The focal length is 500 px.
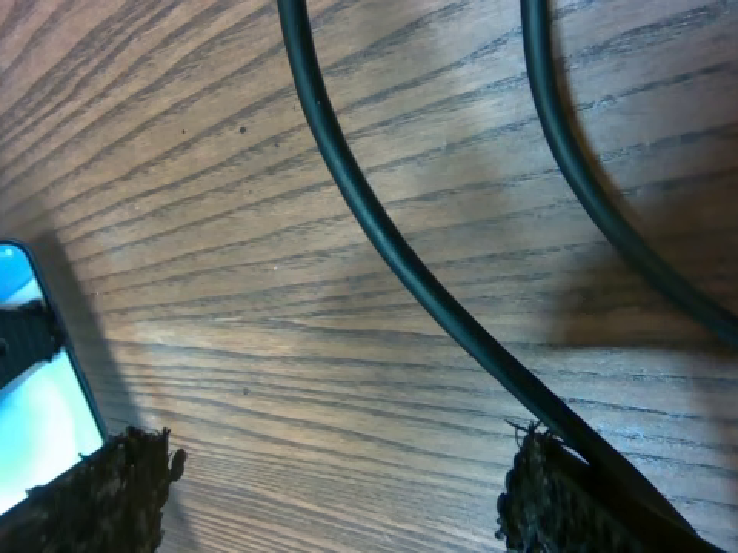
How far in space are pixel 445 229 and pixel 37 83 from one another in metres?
0.15

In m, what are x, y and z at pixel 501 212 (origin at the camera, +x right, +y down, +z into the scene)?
(0.029, -0.014, 0.111)

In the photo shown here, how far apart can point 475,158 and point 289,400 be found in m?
0.10

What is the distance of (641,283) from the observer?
10.4 cm

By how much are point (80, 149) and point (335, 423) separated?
12.8 centimetres

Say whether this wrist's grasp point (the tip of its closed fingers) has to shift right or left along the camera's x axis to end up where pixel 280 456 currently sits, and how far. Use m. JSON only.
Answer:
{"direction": "left", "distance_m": 0.026}

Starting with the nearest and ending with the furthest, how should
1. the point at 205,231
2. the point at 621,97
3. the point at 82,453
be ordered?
the point at 621,97 < the point at 205,231 < the point at 82,453

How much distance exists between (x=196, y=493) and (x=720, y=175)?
0.21 m

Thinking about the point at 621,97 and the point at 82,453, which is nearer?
the point at 621,97

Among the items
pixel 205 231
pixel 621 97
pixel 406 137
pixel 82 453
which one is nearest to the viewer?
pixel 621 97

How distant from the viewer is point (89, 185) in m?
0.17

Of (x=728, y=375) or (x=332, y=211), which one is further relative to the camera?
(x=332, y=211)

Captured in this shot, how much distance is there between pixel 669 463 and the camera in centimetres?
11.4

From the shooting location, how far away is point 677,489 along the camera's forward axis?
11.5 cm

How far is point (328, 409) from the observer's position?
15.7cm

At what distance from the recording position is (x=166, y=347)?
18.4 cm

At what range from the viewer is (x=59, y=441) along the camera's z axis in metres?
0.18

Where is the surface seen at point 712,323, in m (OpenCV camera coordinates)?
(0.065, 0.009, 0.096)

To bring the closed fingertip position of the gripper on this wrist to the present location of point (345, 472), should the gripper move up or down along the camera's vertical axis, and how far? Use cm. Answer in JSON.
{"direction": "down", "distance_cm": 3.0}

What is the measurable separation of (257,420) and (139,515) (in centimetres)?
9.4

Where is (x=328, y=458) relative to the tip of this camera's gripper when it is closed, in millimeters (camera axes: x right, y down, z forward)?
(-9, 26, 70)

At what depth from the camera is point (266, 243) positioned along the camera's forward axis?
5.70 inches

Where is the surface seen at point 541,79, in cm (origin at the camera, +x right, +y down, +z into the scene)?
(3.2, -3.7, 9.4)

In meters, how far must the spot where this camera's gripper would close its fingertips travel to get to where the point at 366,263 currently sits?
0.05

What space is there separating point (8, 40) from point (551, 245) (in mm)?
191

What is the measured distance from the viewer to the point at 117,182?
16.5 centimetres

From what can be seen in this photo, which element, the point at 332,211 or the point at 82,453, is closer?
the point at 332,211
